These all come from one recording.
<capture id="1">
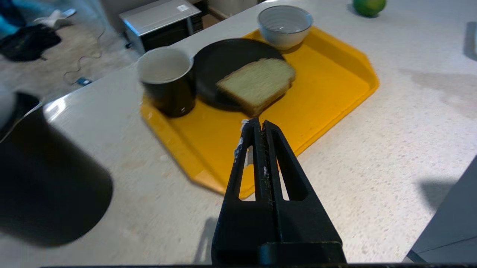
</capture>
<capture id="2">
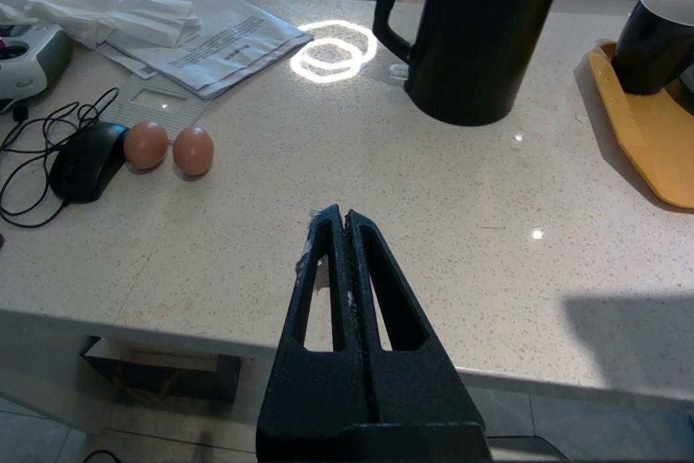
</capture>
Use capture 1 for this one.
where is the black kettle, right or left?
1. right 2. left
2
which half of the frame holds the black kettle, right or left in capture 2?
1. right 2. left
1
